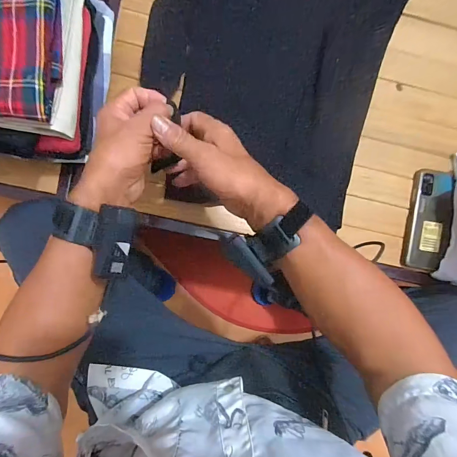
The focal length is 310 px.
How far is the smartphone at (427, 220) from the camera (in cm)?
51.0
